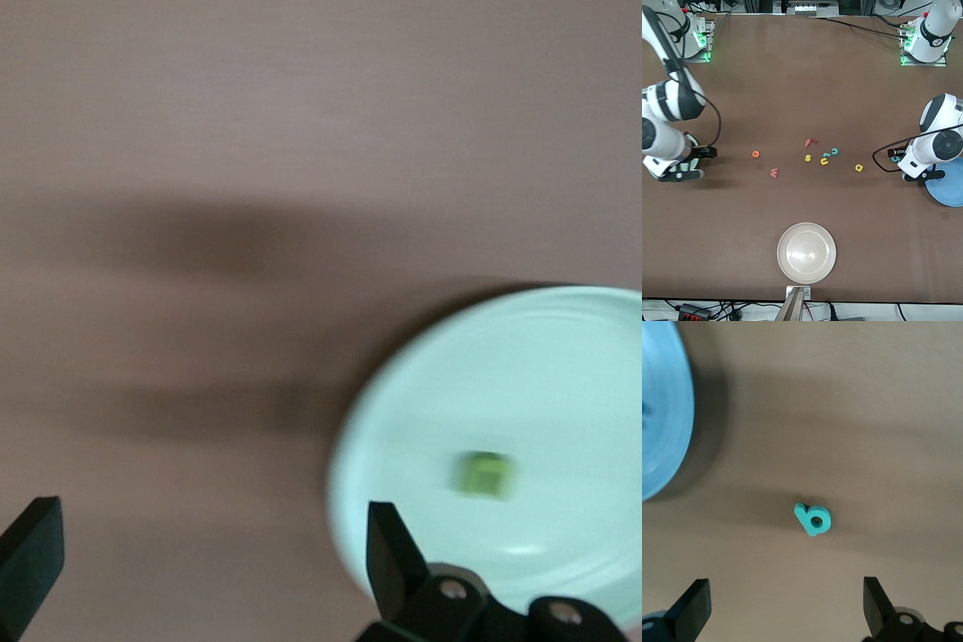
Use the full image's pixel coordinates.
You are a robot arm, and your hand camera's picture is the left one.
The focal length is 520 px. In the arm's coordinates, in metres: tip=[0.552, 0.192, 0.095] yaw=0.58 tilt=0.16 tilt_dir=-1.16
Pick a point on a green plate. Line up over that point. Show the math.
Green plate: pixel (570, 361)
Going straight down, the gripper lands at: (235, 388)
Gap right in the picture ~ 0.162 m
Gap up in the picture ~ 0.015 m
Picture right, in the arm's axes = (cos(yaw), sin(yaw)) = (cos(0.58), sin(0.58)) = (0.836, 0.548)
Picture up, in the arm's axes = (-sin(yaw), cos(yaw)) = (-0.548, 0.836)
Move = gap right * picture right + gap up * picture up = 0.162 * (0.836, 0.548) + 0.015 * (-0.548, 0.836) = (0.127, 0.101) m
Target = tip + move = (0.552, 0.192) + (0.127, 0.101) = (0.679, 0.293) m
Length of the move = sqrt(0.127**2 + 0.101**2) = 0.162 m
Lined up already (within 0.02 m)? 0.162 >= 0.02, so no
